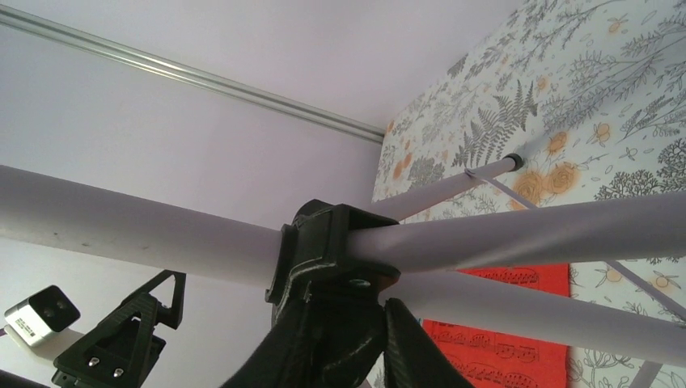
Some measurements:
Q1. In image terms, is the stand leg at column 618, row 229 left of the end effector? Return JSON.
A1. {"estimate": false}

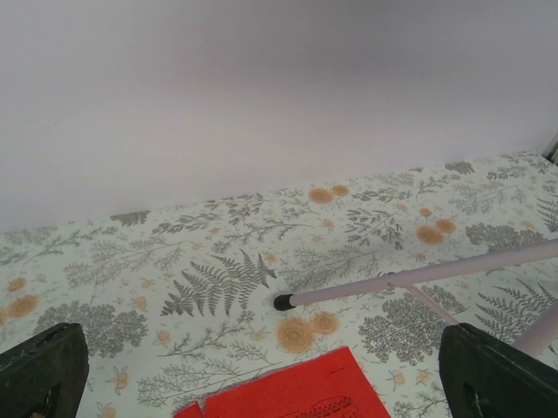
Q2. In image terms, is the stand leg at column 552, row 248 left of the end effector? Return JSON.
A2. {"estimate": false}

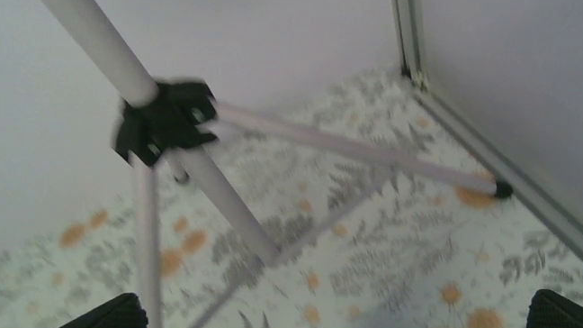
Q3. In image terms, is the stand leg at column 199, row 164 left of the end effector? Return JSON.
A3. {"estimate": true}

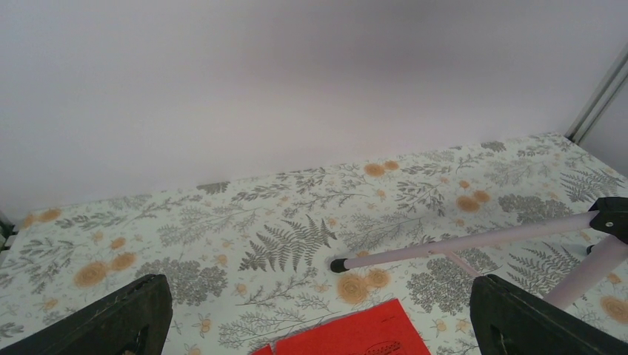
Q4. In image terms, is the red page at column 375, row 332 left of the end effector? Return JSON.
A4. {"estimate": false}

